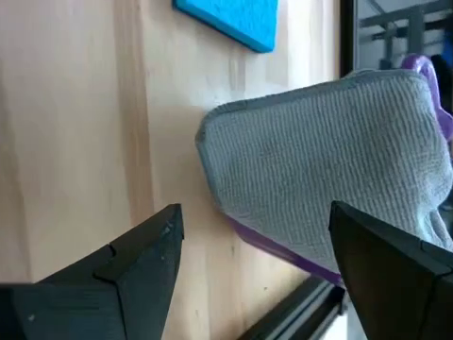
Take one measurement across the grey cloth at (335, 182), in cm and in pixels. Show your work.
Real size ≈ 10.2 cm
Opposite edges: (221, 212), (449, 153)
Apparent size = √((449 − 221)² + (212 − 153)²) = 236 px
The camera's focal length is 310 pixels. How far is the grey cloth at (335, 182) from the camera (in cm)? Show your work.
Distance = focal length × real size / apparent size = 310 × 10.2 / 236 = 13.4 cm
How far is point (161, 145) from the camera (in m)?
0.211
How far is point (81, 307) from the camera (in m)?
0.047
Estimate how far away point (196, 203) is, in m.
0.237
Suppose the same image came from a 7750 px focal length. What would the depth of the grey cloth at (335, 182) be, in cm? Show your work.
Distance = focal length × real size / apparent size = 7750 × 10.2 / 236 = 335.0 cm
